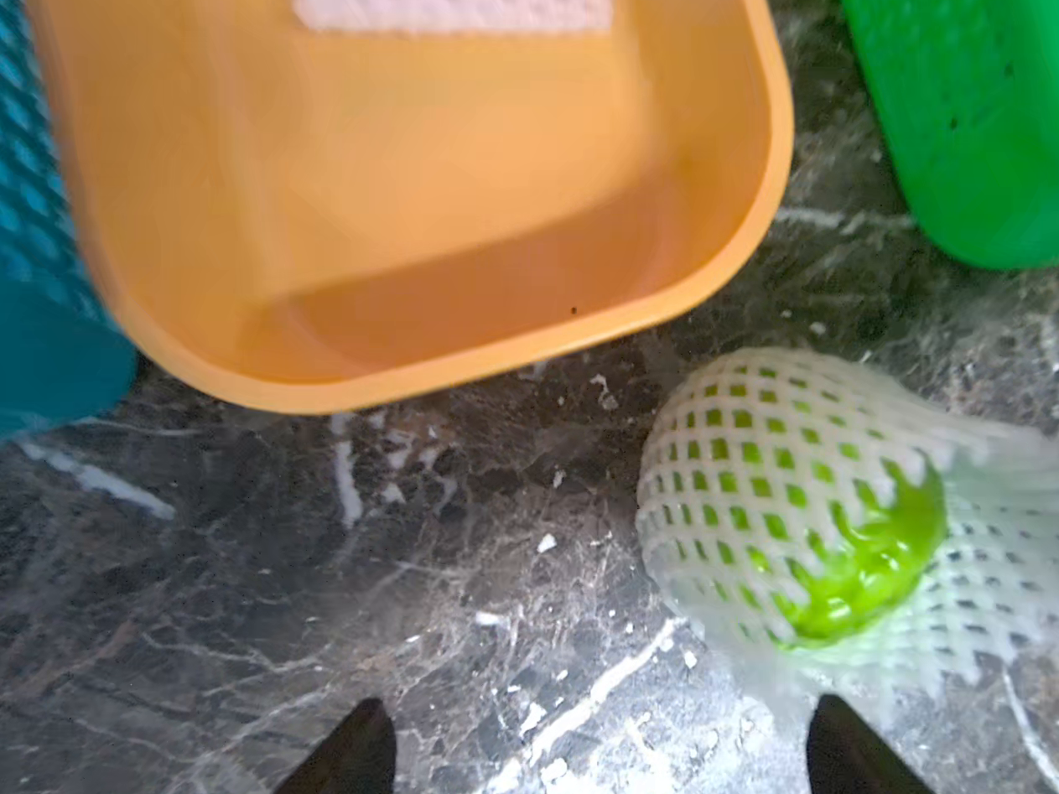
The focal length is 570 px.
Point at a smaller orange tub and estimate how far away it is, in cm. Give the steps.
Position in the image: (770, 179)
Edge pixels: (60, 167), (789, 167)
Size in the image = 789 - 60 = 729 px
Real size ≈ 15.8 cm
Distance = focal length · real size / size in the image = 570 · 15.8 / 729 = 12.4 cm
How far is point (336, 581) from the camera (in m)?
0.179
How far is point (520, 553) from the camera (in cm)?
18.5
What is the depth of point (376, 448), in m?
0.184
